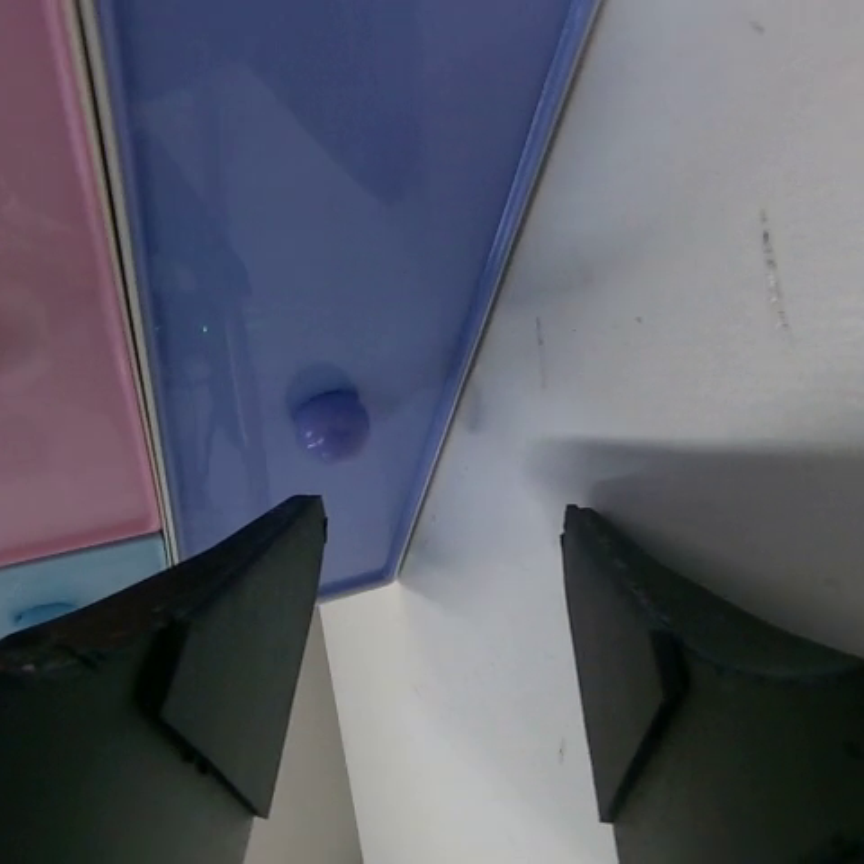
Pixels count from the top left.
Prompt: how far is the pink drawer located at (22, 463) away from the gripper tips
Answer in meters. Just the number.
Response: 0.091

